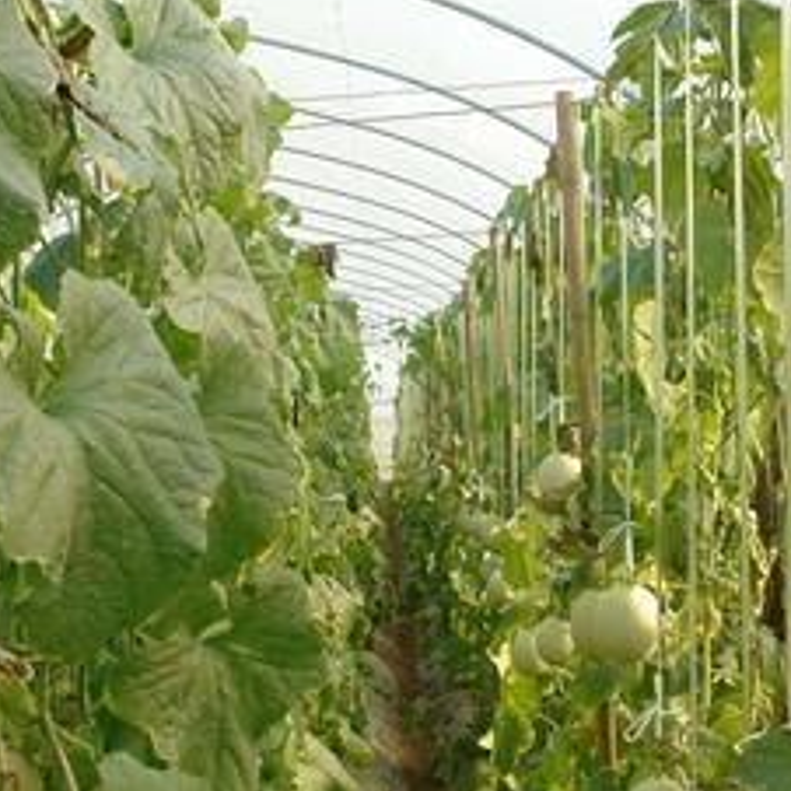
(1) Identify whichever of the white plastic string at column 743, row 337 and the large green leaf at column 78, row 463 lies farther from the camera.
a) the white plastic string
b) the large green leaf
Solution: a
